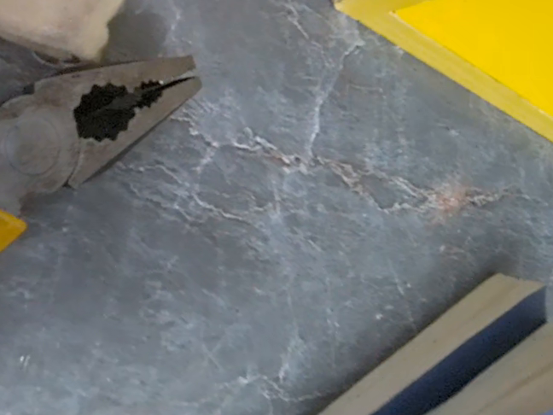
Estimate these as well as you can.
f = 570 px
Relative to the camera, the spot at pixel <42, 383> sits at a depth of 134 mm.
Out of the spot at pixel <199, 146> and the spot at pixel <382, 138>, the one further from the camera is the spot at pixel <382, 138>.
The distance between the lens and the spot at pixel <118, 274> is 144 mm.
